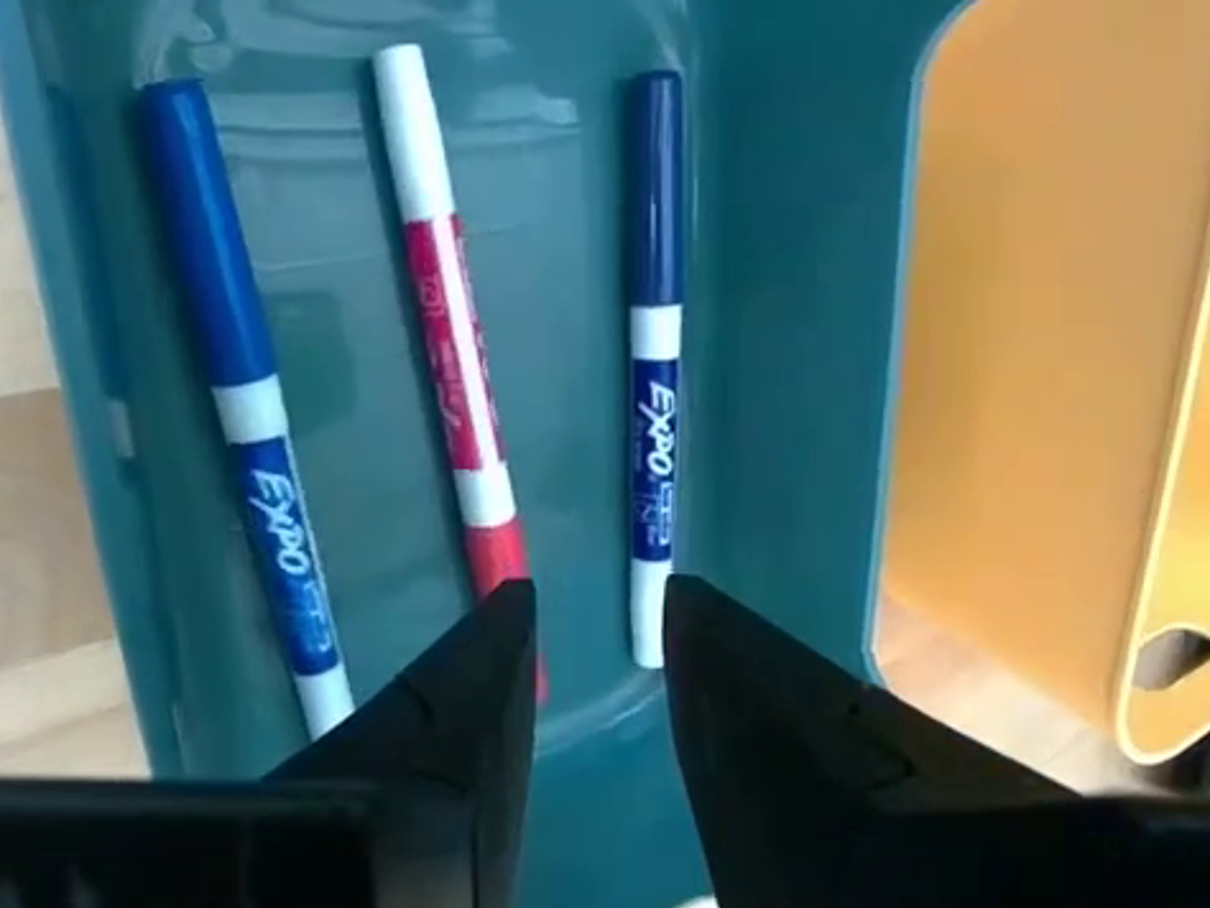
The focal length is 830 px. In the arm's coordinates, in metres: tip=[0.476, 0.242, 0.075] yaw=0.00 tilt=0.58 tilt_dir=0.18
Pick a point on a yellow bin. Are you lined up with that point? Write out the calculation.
Yellow bin: pixel (1098, 526)
Spot straight below the gripper: (375, 498)
Gap right in the image ~ 0.138 m
Gap up in the image ~ -0.011 m
Image right, in the arm's axes = (cos(yaw), sin(yaw)) = (cos(0.00), sin(0.00)) = (1.000, 0.000)
Image up, in the arm's axes = (-sin(yaw), cos(yaw)) = (0.000, 1.000)
Move = gap right * image right + gap up * image up = 0.138 * (1.000, 0.000) + (-0.011) * (0.000, 1.000) = (0.138, -0.011) m
Goal = tip + move = (0.476, 0.242) + (0.138, -0.011) = (0.614, 0.231) m
Distance to move = sqrt(0.138**2 + (-0.011)**2) = 0.138 m
Lined up (within 0.02 m)? 0.138 >= 0.02, so no
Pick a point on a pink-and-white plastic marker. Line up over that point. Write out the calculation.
Pink-and-white plastic marker: pixel (435, 256)
Spot straight below the gripper: (375, 498)
Gap right in the image ~ 0.009 m
Gap up in the image ~ 0.046 m
Image right, in the arm's axes = (cos(yaw), sin(yaw)) = (cos(0.00), sin(0.00)) = (1.000, 0.000)
Image up, in the arm's axes = (-sin(yaw), cos(yaw)) = (0.000, 1.000)
Move = gap right * image right + gap up * image up = 0.009 * (1.000, 0.000) + 0.046 * (0.000, 1.000) = (0.009, 0.046) m
Goal = tip + move = (0.476, 0.242) + (0.009, 0.046) = (0.485, 0.288) m
Distance to move = sqrt(0.009**2 + 0.046**2) = 0.047 m
Already lined up (within 0.02 m)? 0.047 >= 0.02, so no
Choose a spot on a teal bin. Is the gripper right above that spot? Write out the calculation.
Teal bin: pixel (800, 65)
Spot straight below the gripper: (375, 498)
Gap right in the image ~ 0.076 m
Gap up in the image ~ 0.081 m
Image right, in the arm's axes = (cos(yaw), sin(yaw)) = (cos(0.00), sin(0.00)) = (1.000, 0.000)
Image up, in the arm's axes = (-sin(yaw), cos(yaw)) = (0.000, 1.000)
Move = gap right * image right + gap up * image up = 0.076 * (1.000, 0.000) + 0.081 * (0.000, 1.000) = (0.076, 0.081) m
Goal = tip + move = (0.476, 0.242) + (0.076, 0.081) = (0.552, 0.323) m
Distance to move = sqrt(0.076**2 + 0.081**2) = 0.111 m
Lined up (within 0.02 m)? 0.111 >= 0.02, so no
